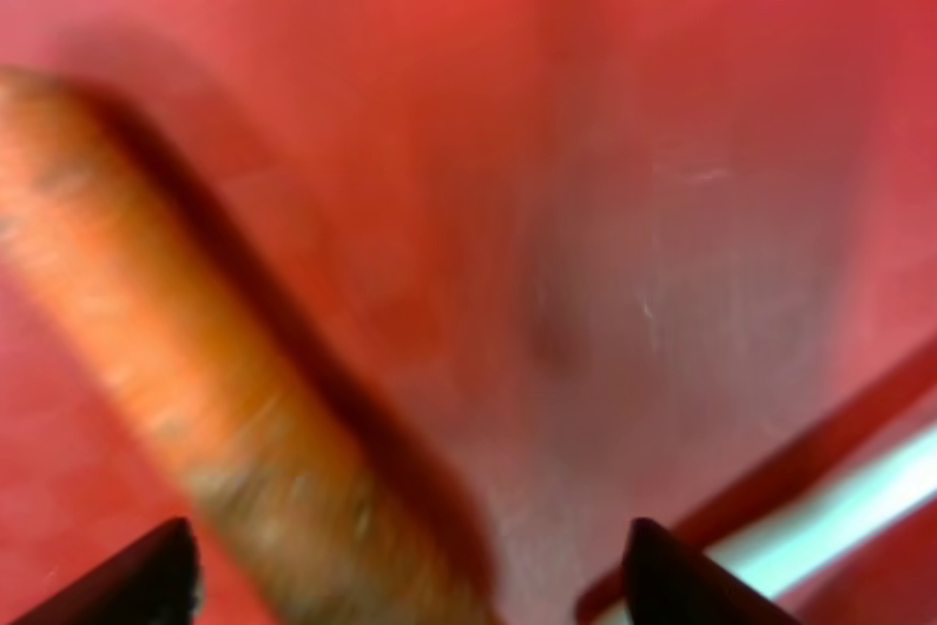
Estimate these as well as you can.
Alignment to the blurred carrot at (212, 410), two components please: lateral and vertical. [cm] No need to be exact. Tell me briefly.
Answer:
Approximately 3 cm to the left and 3 cm up.
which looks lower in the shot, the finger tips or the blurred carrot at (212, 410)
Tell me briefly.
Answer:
In the shot, the finger tips appear lower than the blurred carrot at (212, 410).
